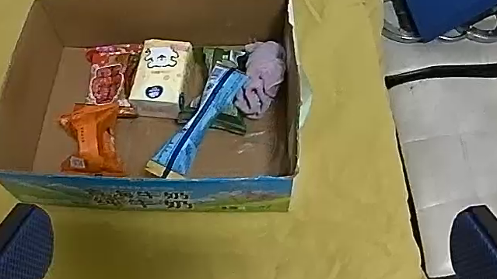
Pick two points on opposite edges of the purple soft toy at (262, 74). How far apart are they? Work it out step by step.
Real size ≈ 10.1 cm
Endpoints: (252, 118), (270, 41)
Apparent size = sqrt((270 - 252)^2 + (118 - 41)^2) = 79 px
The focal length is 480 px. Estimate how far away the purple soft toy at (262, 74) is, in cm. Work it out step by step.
Depth = focal length * real size / apparent size = 480 * 10.1 / 79 = 61.4 cm
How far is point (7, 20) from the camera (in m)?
0.711
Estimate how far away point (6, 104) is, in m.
0.518
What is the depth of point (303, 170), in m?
0.566
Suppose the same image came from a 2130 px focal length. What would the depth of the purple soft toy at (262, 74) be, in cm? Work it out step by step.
Depth = focal length * real size / apparent size = 2130 * 10.1 / 79 = 272.3 cm
